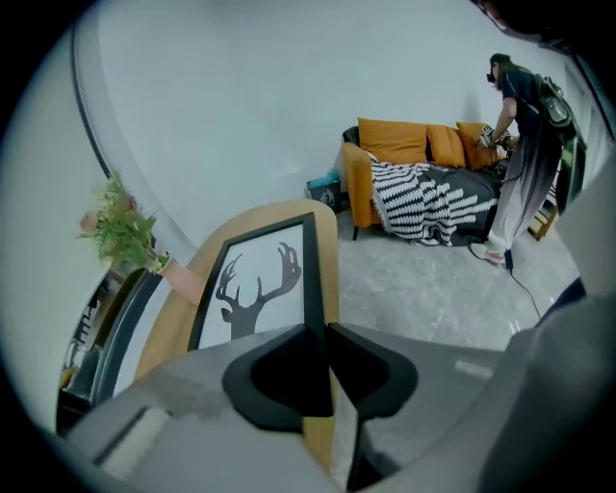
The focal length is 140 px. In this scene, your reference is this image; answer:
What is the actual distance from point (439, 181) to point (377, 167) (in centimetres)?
39.8

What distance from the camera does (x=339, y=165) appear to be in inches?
45.31

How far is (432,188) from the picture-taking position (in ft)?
1.989

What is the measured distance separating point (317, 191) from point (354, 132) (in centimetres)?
57.2

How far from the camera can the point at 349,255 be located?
93.0 cm

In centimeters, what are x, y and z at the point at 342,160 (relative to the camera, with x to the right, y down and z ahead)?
(27.0, -74.9, 112.8)

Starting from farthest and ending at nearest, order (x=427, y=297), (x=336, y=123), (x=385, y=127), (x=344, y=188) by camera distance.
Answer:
1. (x=344, y=188)
2. (x=336, y=123)
3. (x=385, y=127)
4. (x=427, y=297)

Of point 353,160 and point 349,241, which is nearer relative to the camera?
point 353,160

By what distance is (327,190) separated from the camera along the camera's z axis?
45.41 inches

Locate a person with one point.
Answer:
(526, 144)

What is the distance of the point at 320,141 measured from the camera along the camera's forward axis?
3.359 ft

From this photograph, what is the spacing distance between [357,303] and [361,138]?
1.145 meters

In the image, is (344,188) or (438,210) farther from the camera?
(344,188)

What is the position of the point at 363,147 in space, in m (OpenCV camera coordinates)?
(0.394, -0.747, 0.932)

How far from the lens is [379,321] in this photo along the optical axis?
605 mm

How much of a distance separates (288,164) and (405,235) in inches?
42.00

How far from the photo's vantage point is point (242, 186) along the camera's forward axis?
0.985 meters

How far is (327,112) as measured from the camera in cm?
86.3
